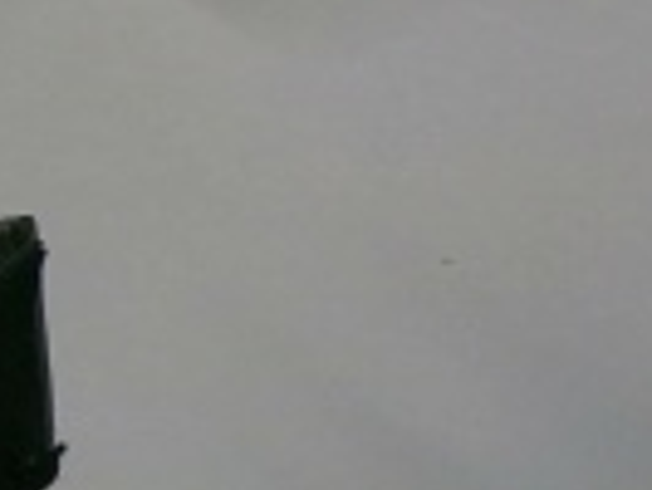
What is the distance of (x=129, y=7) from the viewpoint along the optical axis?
1.008 ft

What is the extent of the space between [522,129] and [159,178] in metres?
0.09

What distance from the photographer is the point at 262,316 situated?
220 millimetres

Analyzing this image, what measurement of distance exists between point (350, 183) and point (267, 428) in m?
0.06

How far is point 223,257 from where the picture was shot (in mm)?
233

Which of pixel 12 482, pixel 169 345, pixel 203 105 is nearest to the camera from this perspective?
pixel 12 482

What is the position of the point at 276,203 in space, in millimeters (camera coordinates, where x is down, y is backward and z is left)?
(-10, -241, 10)

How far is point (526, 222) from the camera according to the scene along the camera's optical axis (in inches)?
8.68

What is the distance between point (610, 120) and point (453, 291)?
58mm

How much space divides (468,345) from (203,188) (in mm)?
79

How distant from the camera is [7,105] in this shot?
288mm

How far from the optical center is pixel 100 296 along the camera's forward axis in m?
0.23

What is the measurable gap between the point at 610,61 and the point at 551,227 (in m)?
0.06

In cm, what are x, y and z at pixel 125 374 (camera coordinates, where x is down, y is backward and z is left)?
(2.5, -21.8, 3.9)

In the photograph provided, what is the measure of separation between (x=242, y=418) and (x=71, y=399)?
0.119 ft

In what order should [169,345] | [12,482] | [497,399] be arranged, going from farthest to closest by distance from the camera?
[169,345] → [497,399] → [12,482]

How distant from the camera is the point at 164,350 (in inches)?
8.65

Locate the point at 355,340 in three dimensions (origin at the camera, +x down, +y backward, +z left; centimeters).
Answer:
(1.8, -21.0, -0.6)

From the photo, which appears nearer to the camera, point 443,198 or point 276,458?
point 276,458

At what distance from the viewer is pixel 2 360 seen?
0.273ft

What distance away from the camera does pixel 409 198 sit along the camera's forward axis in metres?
0.23

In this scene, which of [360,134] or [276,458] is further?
[360,134]

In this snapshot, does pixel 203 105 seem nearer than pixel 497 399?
No
